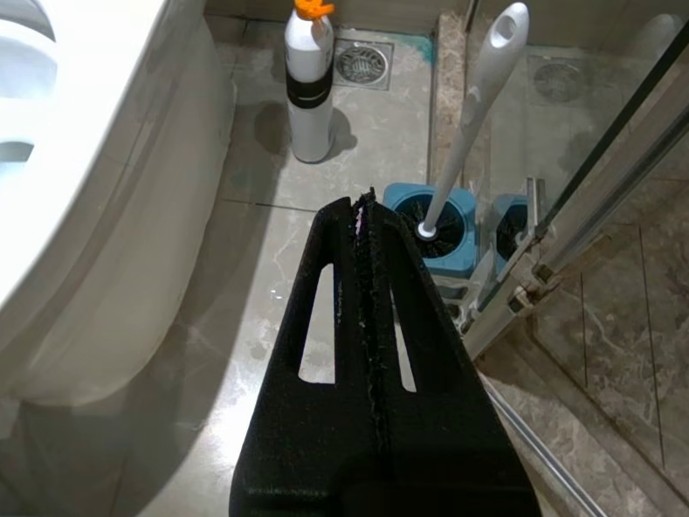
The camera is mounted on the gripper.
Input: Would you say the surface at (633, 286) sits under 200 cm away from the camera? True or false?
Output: True.
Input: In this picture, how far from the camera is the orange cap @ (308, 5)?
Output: The z-distance from the camera to the orange cap @ (308, 5) is 58.3 cm.
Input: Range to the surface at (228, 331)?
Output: Looking through the camera, the surface at (228, 331) is about 70.9 cm away.
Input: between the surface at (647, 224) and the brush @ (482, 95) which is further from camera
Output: Between the surface at (647, 224) and the brush @ (482, 95), the one lying at greater depth is the surface at (647, 224).
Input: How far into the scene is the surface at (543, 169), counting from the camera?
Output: The surface at (543, 169) appears at a camera distance of 41.5 cm.
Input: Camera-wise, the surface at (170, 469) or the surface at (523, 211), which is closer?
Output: Of the surface at (170, 469) and the surface at (523, 211), the camera is closer to the surface at (523, 211).
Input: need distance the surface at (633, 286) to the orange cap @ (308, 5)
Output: The direct distance between the surface at (633, 286) and the orange cap @ (308, 5) works out to 53.1 cm.
